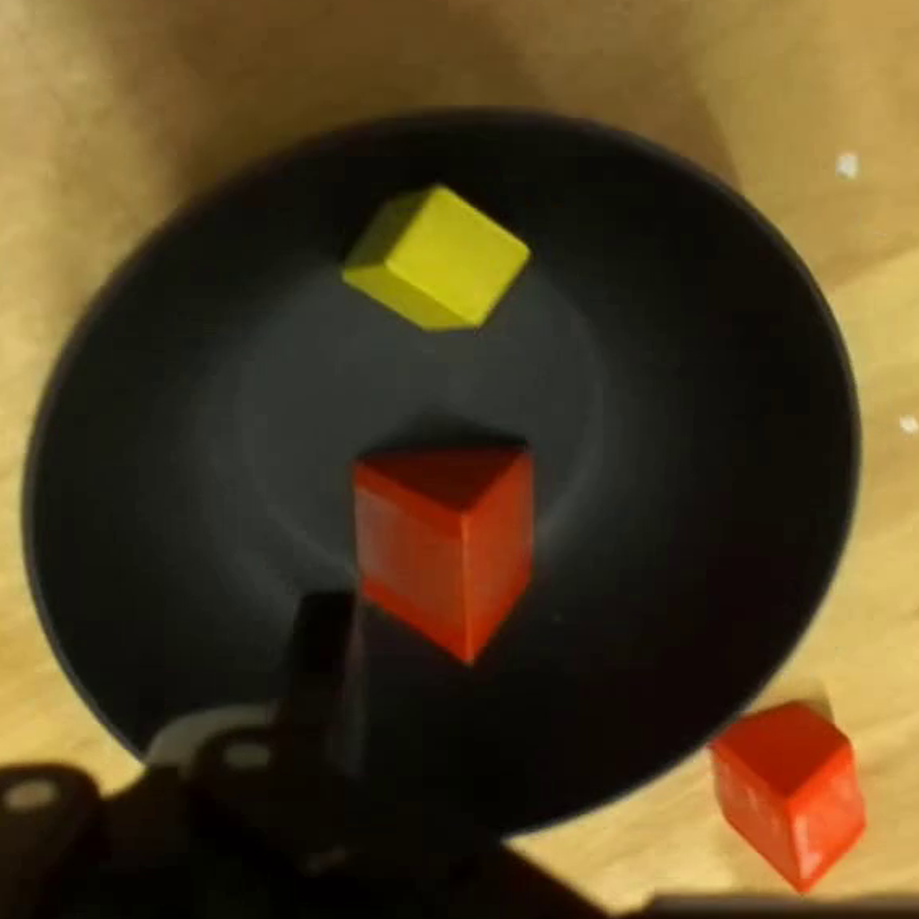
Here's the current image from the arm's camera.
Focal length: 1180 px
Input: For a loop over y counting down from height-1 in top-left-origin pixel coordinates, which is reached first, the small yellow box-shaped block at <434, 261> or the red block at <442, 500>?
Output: the red block
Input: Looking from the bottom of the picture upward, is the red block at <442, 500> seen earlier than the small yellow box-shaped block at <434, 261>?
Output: yes
